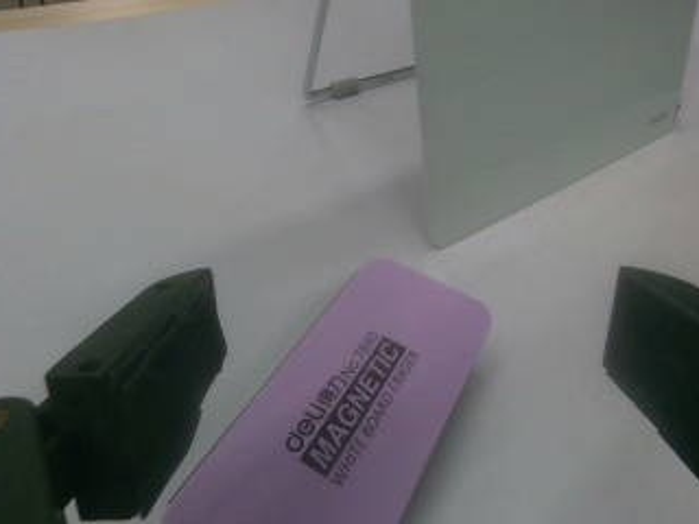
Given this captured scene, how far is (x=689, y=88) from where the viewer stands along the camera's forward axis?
1.152 feet

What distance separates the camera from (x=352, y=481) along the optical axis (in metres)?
0.120

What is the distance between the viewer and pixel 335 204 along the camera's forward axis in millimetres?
234

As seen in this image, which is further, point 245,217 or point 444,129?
point 245,217

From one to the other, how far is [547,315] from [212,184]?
168 millimetres

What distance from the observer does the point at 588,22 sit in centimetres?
22.0

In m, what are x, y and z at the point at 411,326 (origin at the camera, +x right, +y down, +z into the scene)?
(0.020, 0.021, 0.154)

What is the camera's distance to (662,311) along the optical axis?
3.06 inches

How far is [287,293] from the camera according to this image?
19.4 cm

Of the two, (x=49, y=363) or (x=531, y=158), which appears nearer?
(x=49, y=363)

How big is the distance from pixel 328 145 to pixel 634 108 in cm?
18.0

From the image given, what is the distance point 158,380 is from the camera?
0.238ft

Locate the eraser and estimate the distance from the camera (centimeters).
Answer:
[341,411], 13.2 centimeters

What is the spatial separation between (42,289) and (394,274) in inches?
5.39

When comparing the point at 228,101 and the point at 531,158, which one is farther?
the point at 228,101

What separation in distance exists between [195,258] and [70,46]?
8.94 inches

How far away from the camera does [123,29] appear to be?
351mm

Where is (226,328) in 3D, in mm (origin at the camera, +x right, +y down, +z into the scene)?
(-47, 25, 181)
